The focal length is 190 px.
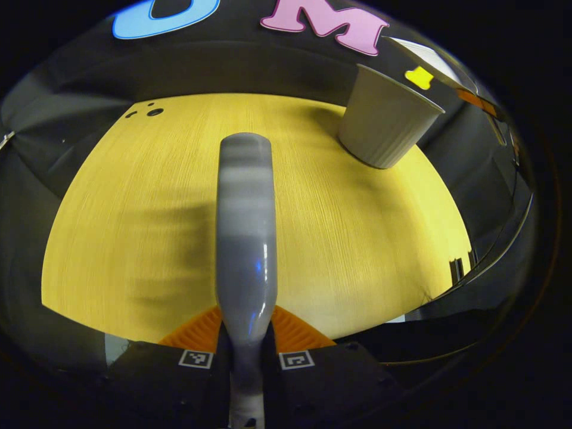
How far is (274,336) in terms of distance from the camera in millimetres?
87

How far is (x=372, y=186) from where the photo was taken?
1.223 feet

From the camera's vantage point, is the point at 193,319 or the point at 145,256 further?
the point at 145,256

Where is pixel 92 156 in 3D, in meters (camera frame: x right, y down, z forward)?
(-0.473, -0.178, 0.269)

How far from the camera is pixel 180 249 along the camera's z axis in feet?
0.764

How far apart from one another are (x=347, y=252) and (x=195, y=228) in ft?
0.784

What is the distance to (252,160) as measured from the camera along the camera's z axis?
0.407 feet

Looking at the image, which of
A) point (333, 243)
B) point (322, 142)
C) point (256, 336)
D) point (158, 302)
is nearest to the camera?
point (256, 336)

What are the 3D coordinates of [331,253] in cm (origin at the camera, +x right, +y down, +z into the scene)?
(7.2, 6.7, 28.3)

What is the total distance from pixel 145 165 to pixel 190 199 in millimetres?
148

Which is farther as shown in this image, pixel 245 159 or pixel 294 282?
pixel 294 282

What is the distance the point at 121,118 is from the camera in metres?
0.353

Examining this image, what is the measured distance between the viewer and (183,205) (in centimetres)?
26.6

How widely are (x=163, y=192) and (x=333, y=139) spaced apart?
0.400 meters

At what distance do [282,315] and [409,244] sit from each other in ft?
1.108

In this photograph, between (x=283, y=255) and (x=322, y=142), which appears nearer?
(x=283, y=255)

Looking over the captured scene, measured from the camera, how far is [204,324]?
0.092 meters

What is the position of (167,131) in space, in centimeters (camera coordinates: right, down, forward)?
(-26.4, -22.6, 34.3)

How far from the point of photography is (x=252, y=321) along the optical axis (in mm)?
92

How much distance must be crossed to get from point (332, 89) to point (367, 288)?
1.965 feet

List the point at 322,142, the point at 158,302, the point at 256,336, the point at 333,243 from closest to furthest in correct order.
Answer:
1. the point at 256,336
2. the point at 158,302
3. the point at 333,243
4. the point at 322,142

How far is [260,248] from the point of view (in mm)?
106

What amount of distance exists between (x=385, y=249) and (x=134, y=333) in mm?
434
